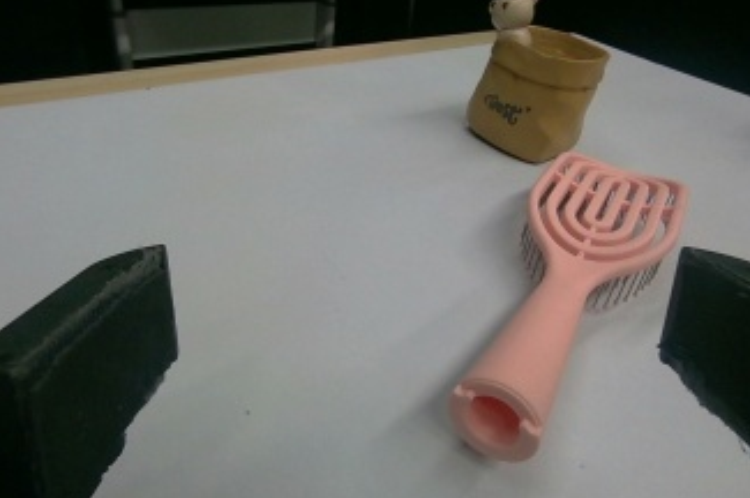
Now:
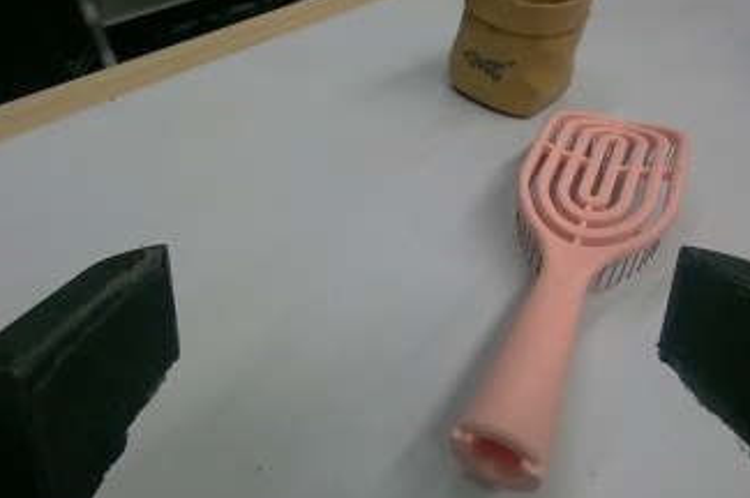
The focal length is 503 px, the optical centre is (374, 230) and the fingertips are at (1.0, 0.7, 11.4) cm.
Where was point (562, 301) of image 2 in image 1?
[565, 300]
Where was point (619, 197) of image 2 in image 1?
[622, 224]
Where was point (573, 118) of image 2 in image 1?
[581, 160]
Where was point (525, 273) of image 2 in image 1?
[526, 284]
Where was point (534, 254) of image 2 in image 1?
[537, 267]
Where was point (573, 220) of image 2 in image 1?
[578, 237]
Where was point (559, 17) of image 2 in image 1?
[577, 72]
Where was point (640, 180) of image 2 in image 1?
[641, 214]
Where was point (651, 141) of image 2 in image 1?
[652, 187]
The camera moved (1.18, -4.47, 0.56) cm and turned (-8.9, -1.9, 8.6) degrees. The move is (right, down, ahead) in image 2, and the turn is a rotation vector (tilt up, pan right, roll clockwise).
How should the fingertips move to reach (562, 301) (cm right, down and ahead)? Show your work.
Match in image 1: (565, 300)
Lens distortion: small
With the camera's turn undone = (565, 300) rotated by (8.9, 1.9, -8.6) degrees = (586, 191)
Shift in y = 191 - 301 = -110 px
Pixels from centre = 191 - 230 = -39 px
Depth = (focal length × move down - pixels from centre × move ahead) / shift = (503 × (-4.47) - (-39) × 0.56) / (-110) = (-2248.41 - (-21.84)) / (-110) = -2226.57 / (-110) = 20.2 cm
Right of the camera = (x - centre x) × depth / focal length = (562 - 374) × 20.2 / 503 = 7.5 cm
Down from the camera = (y - centre y) × depth / focal length = (301 - 230) × 20.2 / 503 = 2.9 cm
From the fingertips = (right, down, depth) - fingertips = (7.5, 2.9, 20.2) - (1.0, 0.7, 11.4) = (6.5, 2.2, 8.8) cm
Between the fingers? no
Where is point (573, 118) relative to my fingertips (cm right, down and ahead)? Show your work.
Match in image 1: (581, 160)
Lens distortion: small
With the camera's turn undone = (581, 160) rotated by (8.9, 1.9, -8.6) degrees = (590, 43)
Shift in y = 43 - 118 = -75 px
Pixels from centre = 43 - 230 = -187 px
Depth = (focal length × move down - pixels from centre × move ahead) / shift = (503 × (-4.47) - (-187) × 0.56) / (-75) = (-2248.41 - (-104.72)) / (-75) = -2143.69 / (-75) = 28.6 cm
Right of the camera = (x - centre x) × depth / focal length = (573 - 374) × 28.6 / 503 = 11.3 cm
Down from the camera = (y - centre y) × depth / focal length = (118 - 230) × 28.6 / 503 = -6.4 cm
From the fingertips = (right, down, depth) - fingertips = (11.3, -6.4, 28.6) - (1.0, 0.7, 11.4) = (10.3, -7.1, 17.2) cm
Between the fingers? no
